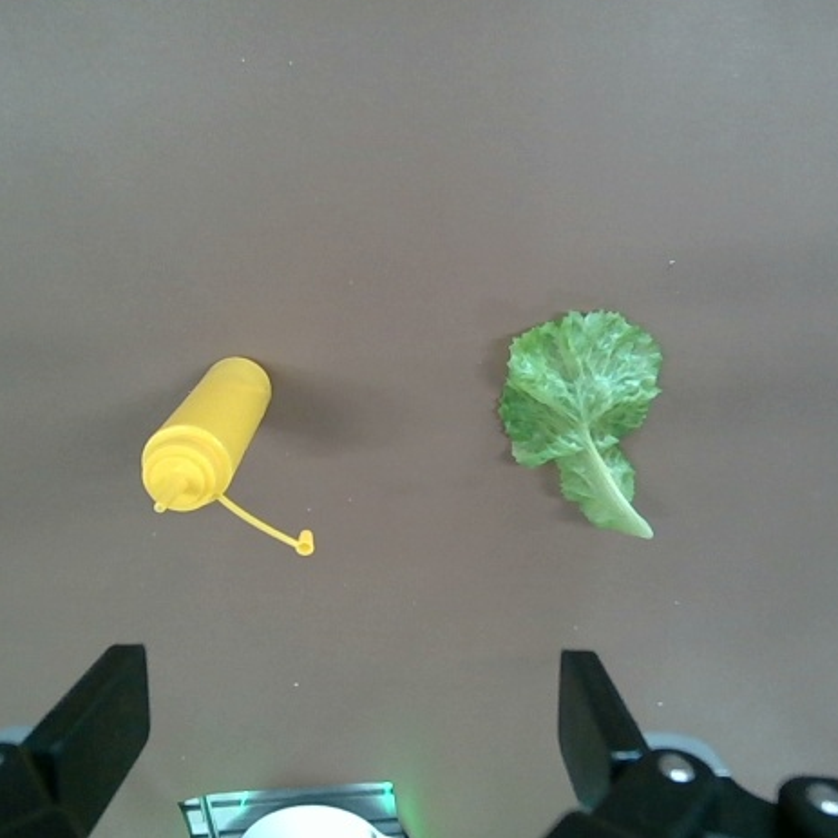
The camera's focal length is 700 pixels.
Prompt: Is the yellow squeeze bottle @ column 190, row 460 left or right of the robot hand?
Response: left

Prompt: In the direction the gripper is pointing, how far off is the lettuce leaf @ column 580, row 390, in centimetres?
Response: 32.7 centimetres

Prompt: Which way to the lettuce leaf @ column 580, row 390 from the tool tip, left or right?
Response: right

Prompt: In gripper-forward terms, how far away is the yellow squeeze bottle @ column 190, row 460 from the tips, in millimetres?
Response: 196 millimetres

